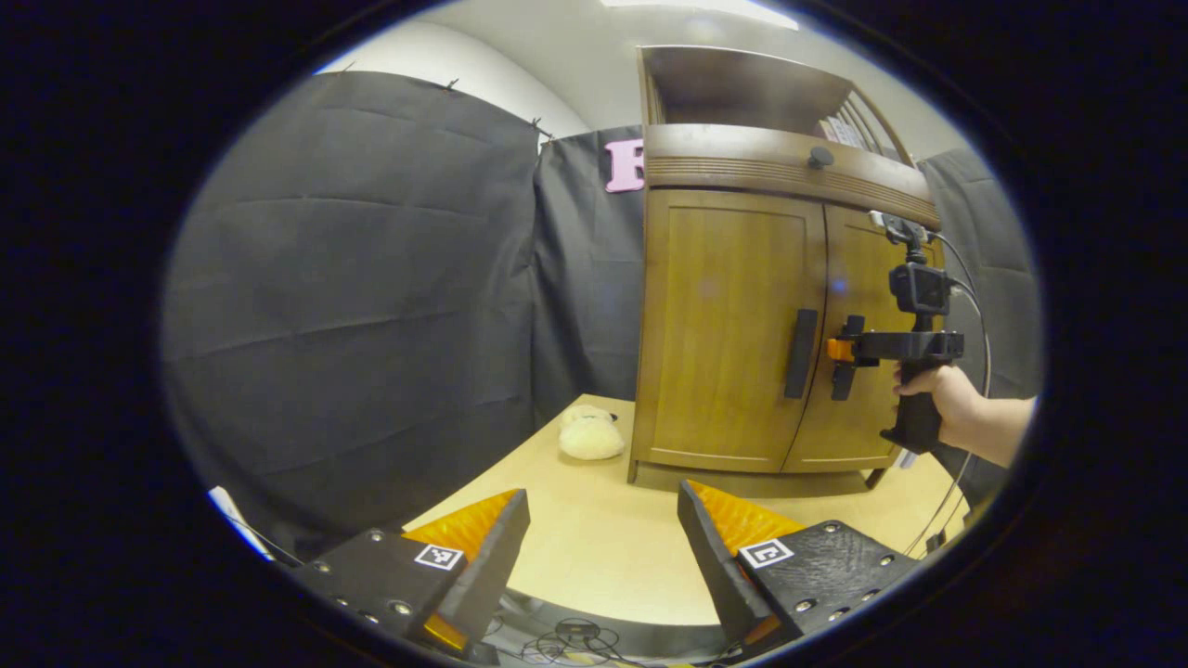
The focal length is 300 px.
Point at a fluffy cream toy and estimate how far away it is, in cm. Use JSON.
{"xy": [591, 438], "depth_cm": 71.2}
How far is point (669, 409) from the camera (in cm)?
54.5
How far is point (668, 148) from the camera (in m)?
0.437
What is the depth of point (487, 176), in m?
1.122
